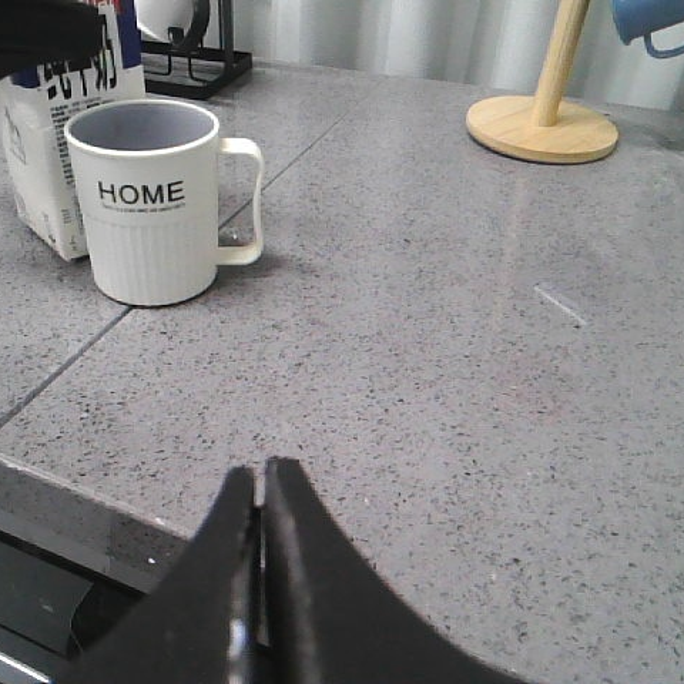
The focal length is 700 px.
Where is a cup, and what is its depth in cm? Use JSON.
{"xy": [143, 153], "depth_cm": 34.8}
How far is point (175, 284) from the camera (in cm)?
40.1
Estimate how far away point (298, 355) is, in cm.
37.4
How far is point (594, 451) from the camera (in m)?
0.319
